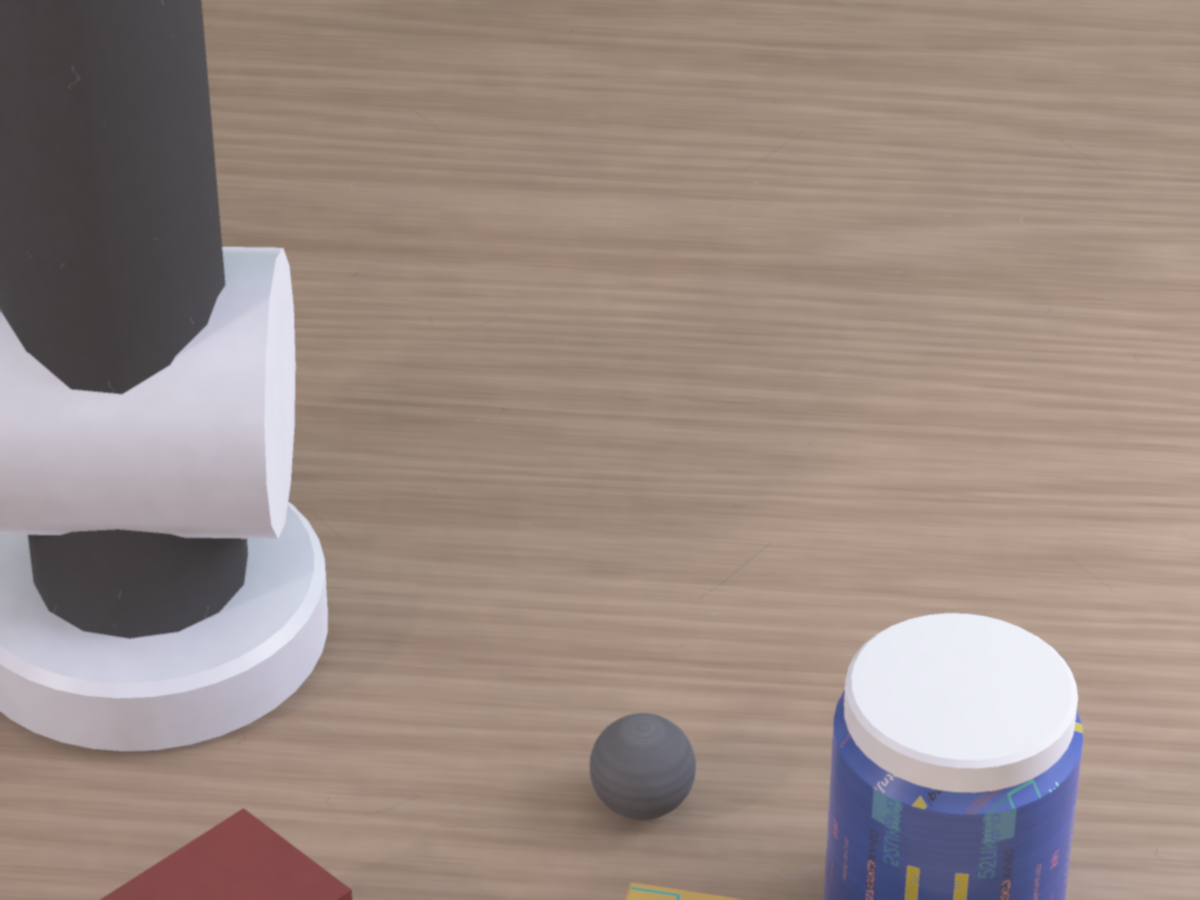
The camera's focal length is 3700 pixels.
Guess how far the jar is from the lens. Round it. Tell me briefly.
Depth: 1.2 m.
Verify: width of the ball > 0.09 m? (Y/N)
N
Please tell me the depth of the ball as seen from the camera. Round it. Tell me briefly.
Depth: 1.4 m.
